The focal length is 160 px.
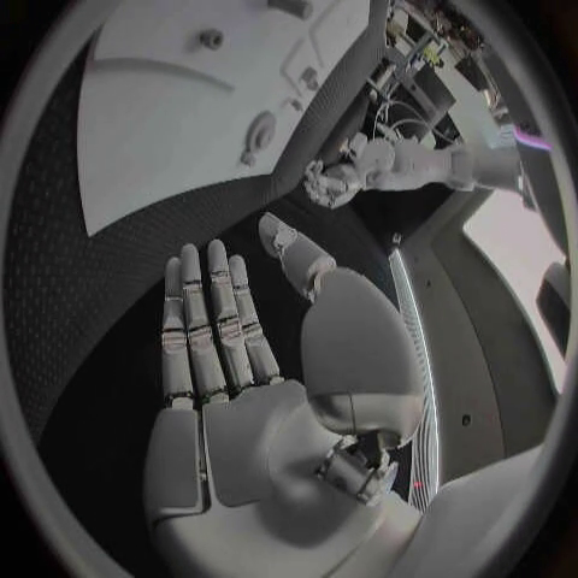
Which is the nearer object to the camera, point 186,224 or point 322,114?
point 186,224

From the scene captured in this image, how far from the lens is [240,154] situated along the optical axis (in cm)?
21.7

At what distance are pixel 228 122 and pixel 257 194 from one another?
0.254 meters

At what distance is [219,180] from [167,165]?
10.3 cm

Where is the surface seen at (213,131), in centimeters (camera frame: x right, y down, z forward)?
(-8.2, -14.6, 14.4)

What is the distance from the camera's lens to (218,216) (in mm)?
296

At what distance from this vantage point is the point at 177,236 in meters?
0.213

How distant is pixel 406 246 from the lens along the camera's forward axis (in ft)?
7.257

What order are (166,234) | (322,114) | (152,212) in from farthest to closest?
(322,114) → (166,234) → (152,212)

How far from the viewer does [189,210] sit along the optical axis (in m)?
0.202

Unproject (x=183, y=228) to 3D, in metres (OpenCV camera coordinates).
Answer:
(-0.156, -0.074, 0.215)

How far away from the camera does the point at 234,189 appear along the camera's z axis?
0.920 ft

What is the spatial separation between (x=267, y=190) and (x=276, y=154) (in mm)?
129

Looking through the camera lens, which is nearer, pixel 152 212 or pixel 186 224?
pixel 152 212

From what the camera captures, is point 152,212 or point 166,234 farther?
point 166,234

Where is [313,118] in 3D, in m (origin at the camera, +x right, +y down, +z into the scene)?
(0.078, -0.366, 0.340)

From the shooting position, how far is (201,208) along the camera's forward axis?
22.6cm

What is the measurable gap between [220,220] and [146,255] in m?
0.178

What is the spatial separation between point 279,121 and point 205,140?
167mm

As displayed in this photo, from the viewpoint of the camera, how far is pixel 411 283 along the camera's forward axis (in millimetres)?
1882

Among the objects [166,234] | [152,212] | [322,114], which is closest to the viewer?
[152,212]

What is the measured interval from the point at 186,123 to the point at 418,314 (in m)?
2.305

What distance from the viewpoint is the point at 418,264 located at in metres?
1.839
